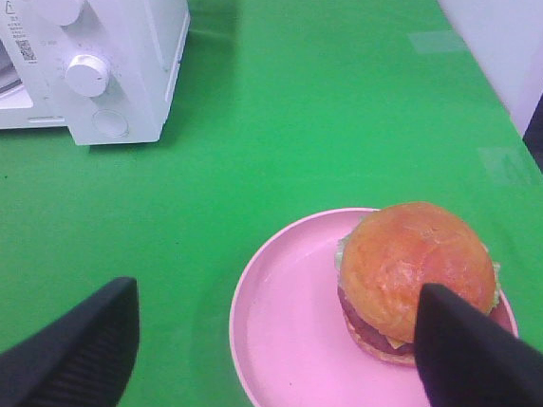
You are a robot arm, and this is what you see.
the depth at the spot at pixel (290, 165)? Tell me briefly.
The spot at pixel (290, 165) sits 50 cm from the camera.
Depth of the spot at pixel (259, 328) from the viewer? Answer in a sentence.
The spot at pixel (259, 328) appears at a camera distance of 37 cm.
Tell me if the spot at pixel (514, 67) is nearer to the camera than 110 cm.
Yes
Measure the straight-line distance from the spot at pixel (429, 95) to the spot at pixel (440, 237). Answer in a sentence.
In the real scene, the spot at pixel (429, 95) and the spot at pixel (440, 237) are separated by 31 cm, point to point.
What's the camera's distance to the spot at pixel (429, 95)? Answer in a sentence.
The range from the camera to the spot at pixel (429, 95) is 56 cm.
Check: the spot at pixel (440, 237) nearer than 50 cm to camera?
Yes
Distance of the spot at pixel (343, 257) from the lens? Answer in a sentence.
The spot at pixel (343, 257) has a depth from the camera of 33 cm.
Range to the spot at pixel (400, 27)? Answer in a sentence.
The image puts the spot at pixel (400, 27) at a depth of 67 cm.
